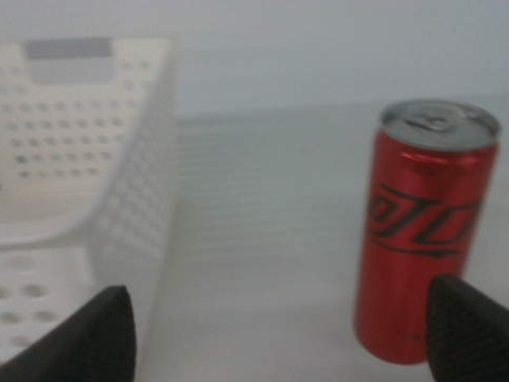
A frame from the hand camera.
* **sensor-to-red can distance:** 22.7 centimeters
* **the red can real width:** 5.2 centimeters
